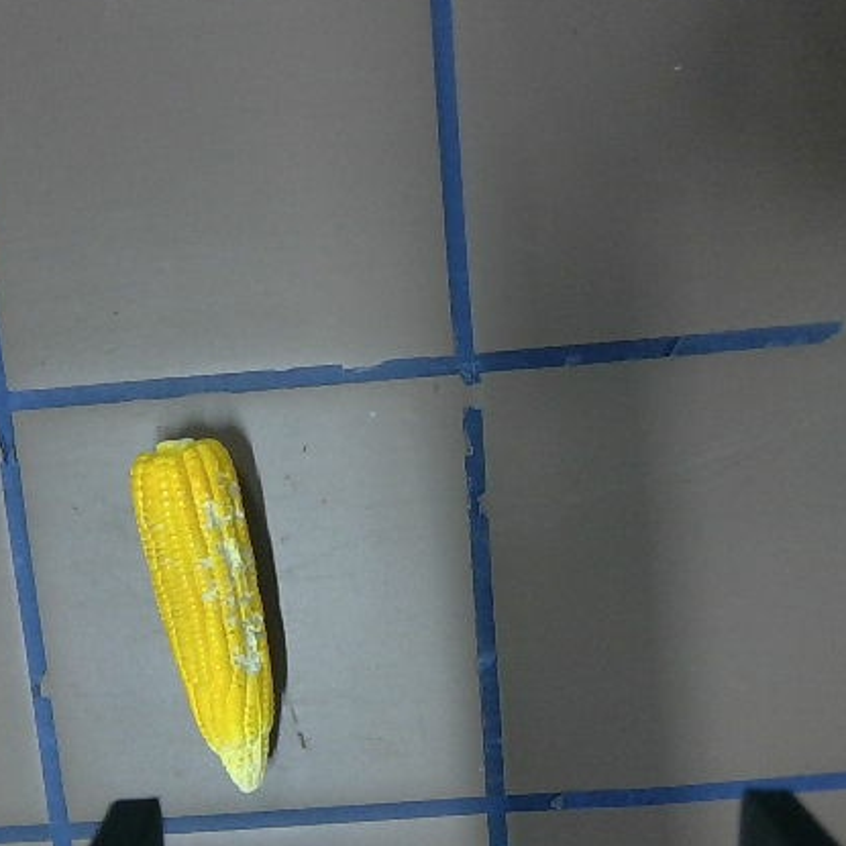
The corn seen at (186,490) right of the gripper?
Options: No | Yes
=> No
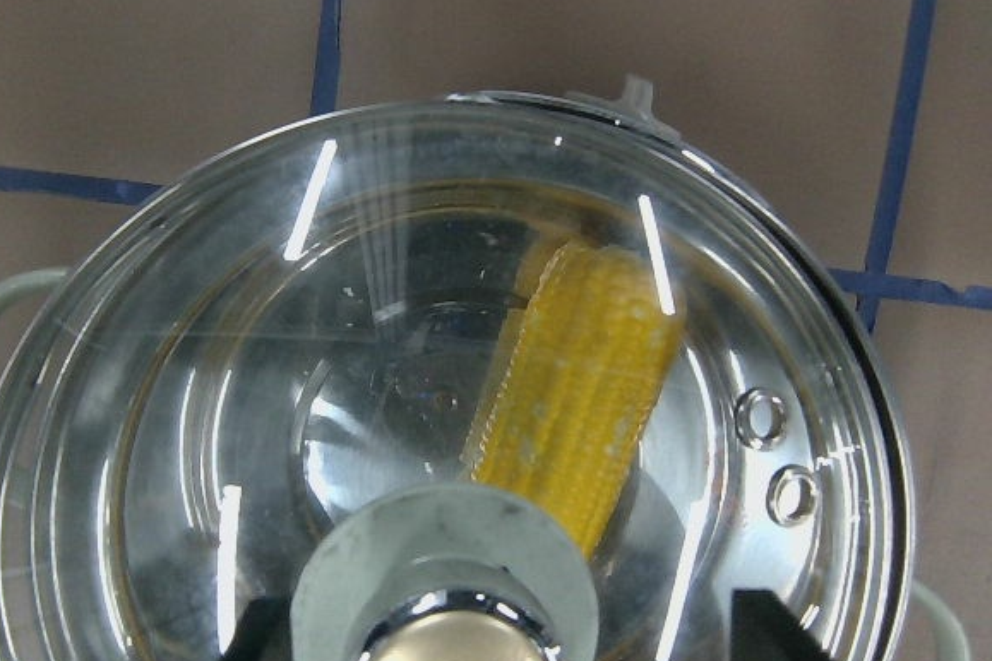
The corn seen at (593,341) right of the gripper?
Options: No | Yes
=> Yes
